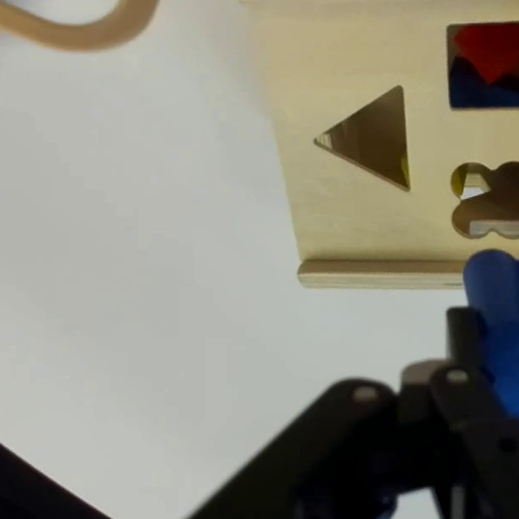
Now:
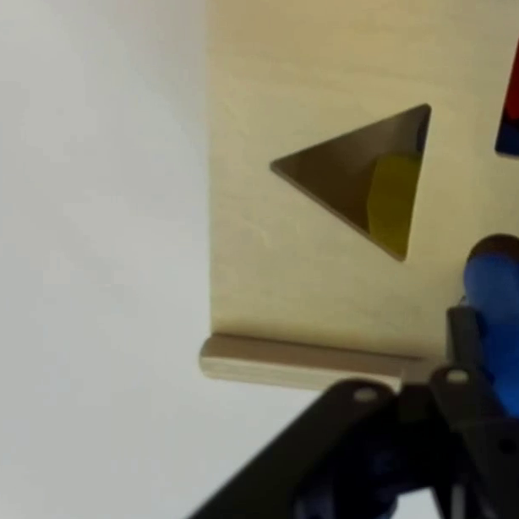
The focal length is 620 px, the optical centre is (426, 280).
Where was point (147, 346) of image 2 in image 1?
[273, 301]
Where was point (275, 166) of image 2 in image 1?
[316, 141]
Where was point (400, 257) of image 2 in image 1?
[406, 188]
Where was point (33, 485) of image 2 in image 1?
[212, 418]
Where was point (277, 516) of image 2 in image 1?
on the gripper
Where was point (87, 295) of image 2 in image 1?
[227, 267]
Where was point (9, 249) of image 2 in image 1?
[173, 241]
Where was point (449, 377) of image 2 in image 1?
on the gripper
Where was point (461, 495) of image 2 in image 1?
on the gripper
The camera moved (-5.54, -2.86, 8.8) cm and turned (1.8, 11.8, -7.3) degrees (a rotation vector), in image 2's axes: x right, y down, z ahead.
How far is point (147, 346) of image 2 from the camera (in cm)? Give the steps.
Match in image 1: (273, 301)
Lens distortion: small
Corrected for the turn = (273, 301) rotated by (-1.8, -11.8, 7.3) degrees = (125, 293)
Parallax in y = 293 - 346 = -53 px
Pixels from centre = 293 - 280 = 13 px
Depth = (focal length * move down - pixels from centre * move ahead) / parallax = (620 * (-2.86) - 13 * 8.8) / (-53) = (-1773.2 - 114.4) / (-53) = -1887.6 / (-53) = 35.6 cm
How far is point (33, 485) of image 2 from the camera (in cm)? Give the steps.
Match in image 1: (212, 418)
Lens distortion: small
Corrected for the turn = (212, 418) rotated by (-1.8, -11.8, 7.3) degrees = (34, 414)
Parallax in y = 414 - 485 = -71 px
Pixels from centre = 414 - 280 = 134 px
Depth = (focal length * move down - pixels from centre * move ahead) / parallax = (620 * (-2.86) - 134 * 8.8) / (-71) = (-1773.2 - 1179.2) / (-71) = -2952.4 / (-71) = 41.6 cm
